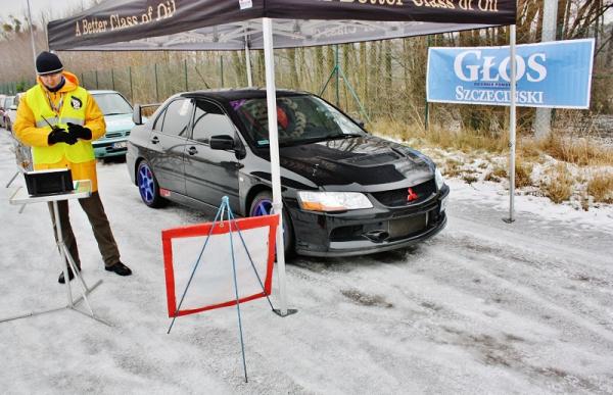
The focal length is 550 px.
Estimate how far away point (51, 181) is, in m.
3.83
